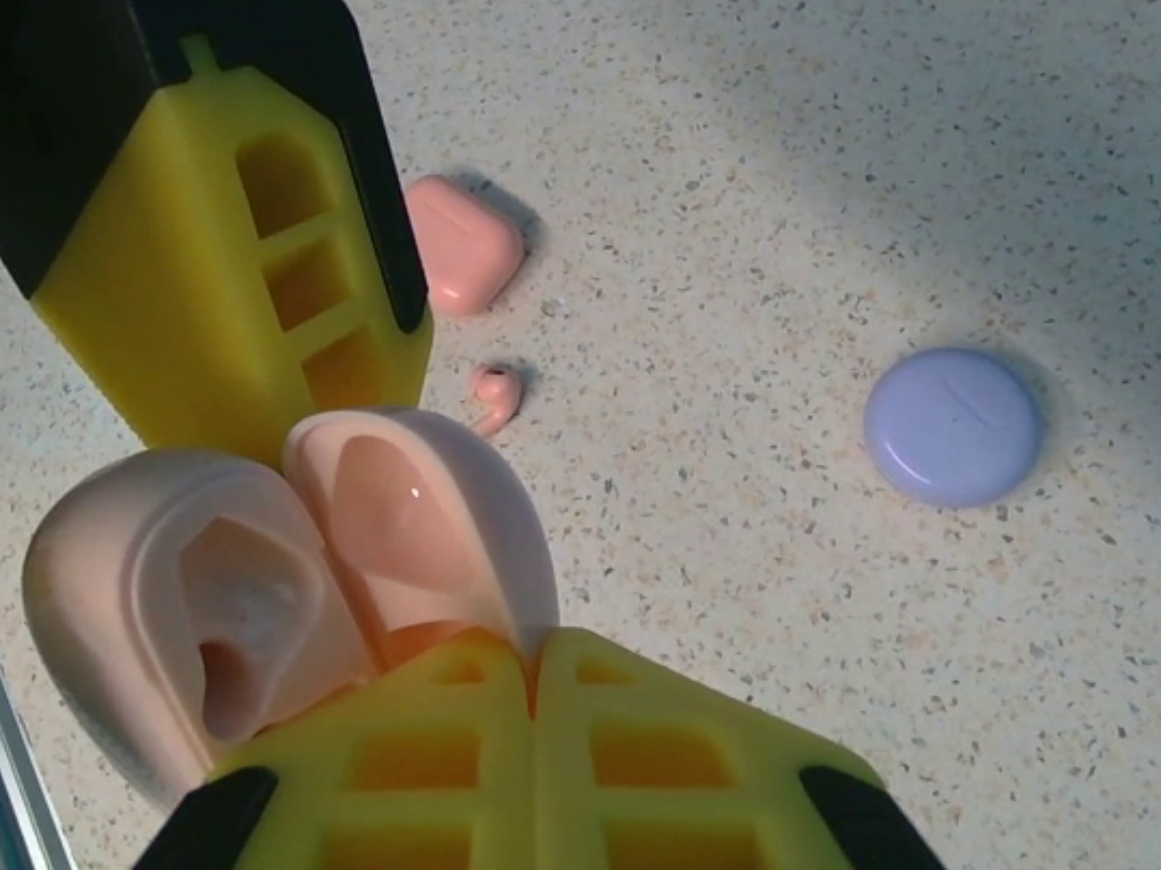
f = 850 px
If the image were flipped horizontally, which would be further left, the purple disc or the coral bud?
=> The purple disc
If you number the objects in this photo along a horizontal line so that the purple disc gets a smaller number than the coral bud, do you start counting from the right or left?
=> Right
